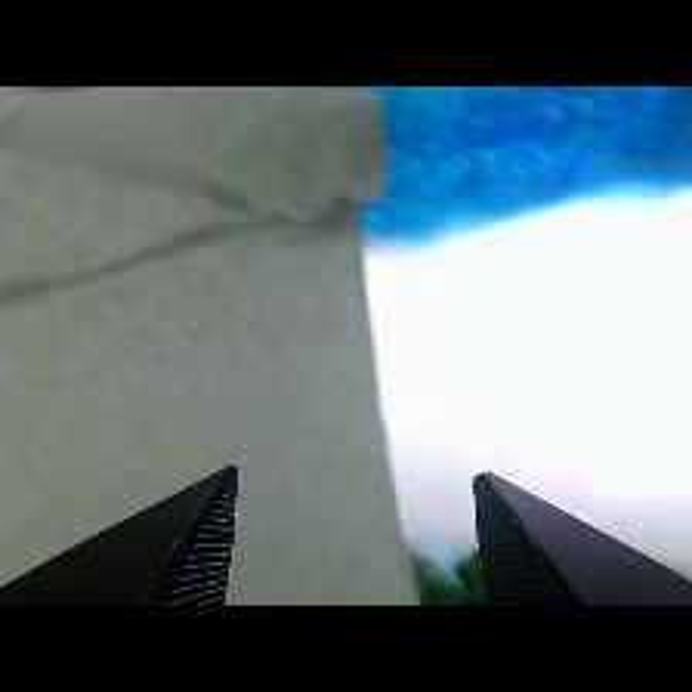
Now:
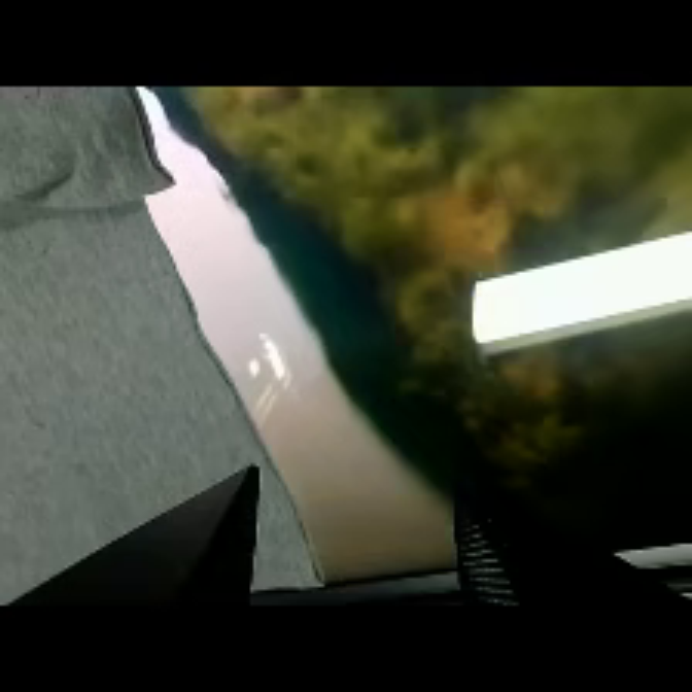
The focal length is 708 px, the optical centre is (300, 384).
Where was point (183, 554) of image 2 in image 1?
on the gripper
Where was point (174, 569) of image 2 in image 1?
on the gripper
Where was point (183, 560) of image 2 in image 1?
on the gripper
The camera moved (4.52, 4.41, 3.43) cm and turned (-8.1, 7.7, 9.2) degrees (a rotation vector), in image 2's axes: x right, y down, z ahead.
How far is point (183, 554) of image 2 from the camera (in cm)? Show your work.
Same point in image 1: it moves with the camera, so can't triangulate
Estimated depth ≈ 12.2 cm
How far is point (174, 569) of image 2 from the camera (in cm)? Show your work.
Same point in image 1: it moves with the camera, so can't triangulate
Estimated depth ≈ 11.6 cm
